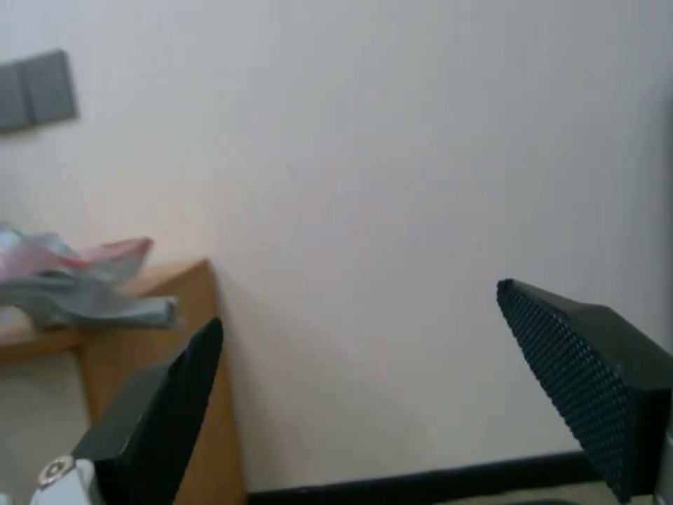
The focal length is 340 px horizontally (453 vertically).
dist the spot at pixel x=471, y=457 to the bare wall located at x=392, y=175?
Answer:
Approx. 17.9 inches
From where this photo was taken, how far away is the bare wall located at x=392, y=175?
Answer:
Approx. 24.1 inches
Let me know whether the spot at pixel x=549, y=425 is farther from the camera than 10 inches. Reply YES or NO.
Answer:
YES
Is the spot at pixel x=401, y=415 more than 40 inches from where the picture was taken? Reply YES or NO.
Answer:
NO
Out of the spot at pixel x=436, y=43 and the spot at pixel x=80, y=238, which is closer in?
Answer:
The spot at pixel x=436, y=43
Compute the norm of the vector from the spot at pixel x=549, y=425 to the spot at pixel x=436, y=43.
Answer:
Approx. 22.9 inches
